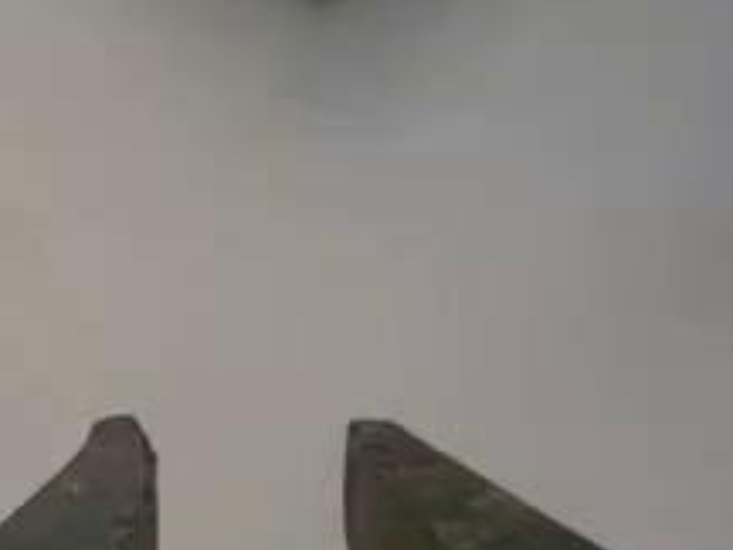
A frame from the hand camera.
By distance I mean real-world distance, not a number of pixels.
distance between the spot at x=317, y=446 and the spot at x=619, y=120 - 0.096 m
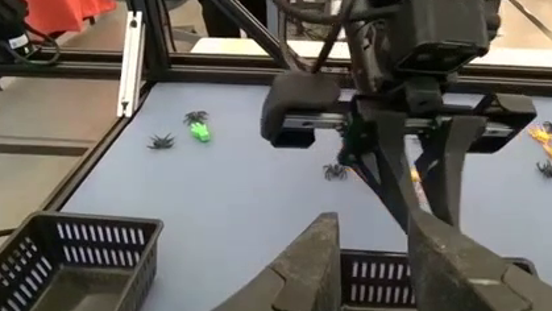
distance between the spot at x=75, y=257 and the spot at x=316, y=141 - 0.284 m
